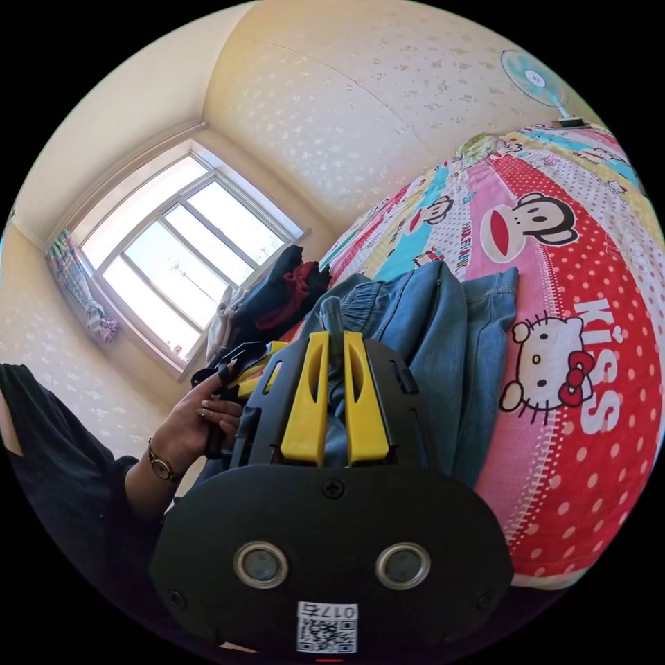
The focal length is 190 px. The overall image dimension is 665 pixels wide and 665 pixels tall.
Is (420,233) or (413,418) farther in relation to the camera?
(420,233)

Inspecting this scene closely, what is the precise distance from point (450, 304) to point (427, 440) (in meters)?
0.139

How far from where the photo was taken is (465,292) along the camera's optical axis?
192mm

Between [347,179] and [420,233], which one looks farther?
[347,179]

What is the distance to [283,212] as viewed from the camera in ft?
5.867

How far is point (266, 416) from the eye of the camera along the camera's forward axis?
0.228 ft

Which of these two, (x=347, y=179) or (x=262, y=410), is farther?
(x=347, y=179)

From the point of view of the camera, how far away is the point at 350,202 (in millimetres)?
1637

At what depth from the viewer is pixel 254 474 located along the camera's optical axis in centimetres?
4.6

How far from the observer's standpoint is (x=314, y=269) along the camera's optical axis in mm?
770

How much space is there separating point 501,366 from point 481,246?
0.784 feet

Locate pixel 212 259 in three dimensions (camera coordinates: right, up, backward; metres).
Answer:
(-1.207, 0.812, -1.633)

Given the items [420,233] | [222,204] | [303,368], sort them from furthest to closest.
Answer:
[222,204], [420,233], [303,368]

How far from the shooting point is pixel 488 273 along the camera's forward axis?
7.59 inches

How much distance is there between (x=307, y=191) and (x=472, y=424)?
235.3 centimetres

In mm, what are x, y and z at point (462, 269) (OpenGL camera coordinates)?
(191, 104, -238)

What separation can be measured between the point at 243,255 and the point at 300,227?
678 mm

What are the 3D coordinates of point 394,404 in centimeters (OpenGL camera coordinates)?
(2.5, -2.6, -7.4)

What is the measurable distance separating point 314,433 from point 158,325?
2.035 meters

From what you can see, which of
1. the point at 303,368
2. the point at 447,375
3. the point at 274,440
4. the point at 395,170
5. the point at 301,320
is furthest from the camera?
the point at 395,170

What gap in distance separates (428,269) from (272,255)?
212.4cm

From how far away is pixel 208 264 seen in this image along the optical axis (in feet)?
5.195

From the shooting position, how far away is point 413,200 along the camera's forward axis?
725mm
